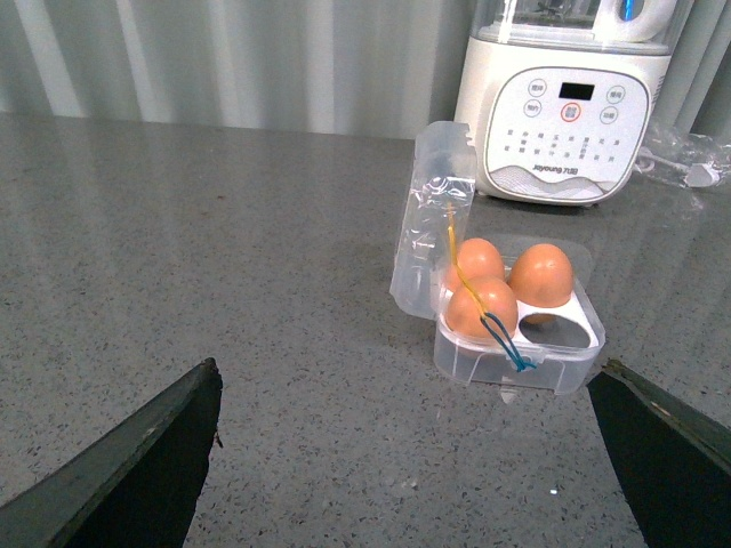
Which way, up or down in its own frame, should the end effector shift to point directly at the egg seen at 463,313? down
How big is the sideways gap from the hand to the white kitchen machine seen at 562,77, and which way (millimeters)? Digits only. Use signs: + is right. +185
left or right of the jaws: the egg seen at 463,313 right
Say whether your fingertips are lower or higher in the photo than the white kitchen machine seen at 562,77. Lower
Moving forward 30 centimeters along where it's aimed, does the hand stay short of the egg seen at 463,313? Nope
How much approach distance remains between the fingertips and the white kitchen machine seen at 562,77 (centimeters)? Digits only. 40.5
